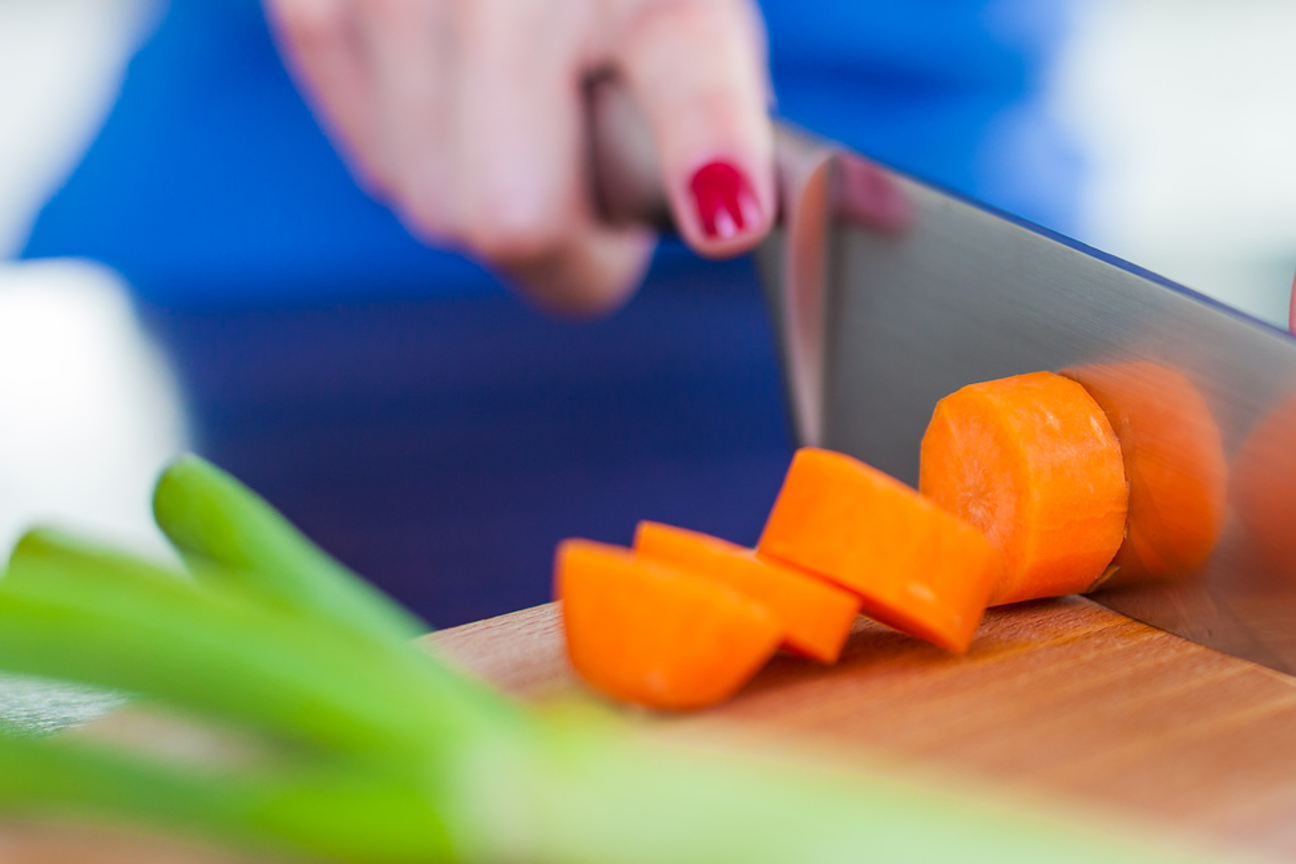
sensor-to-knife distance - 14.9 inches
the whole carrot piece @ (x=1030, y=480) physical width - 1.1 inches
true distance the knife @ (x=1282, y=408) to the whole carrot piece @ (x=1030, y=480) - 1.8 inches
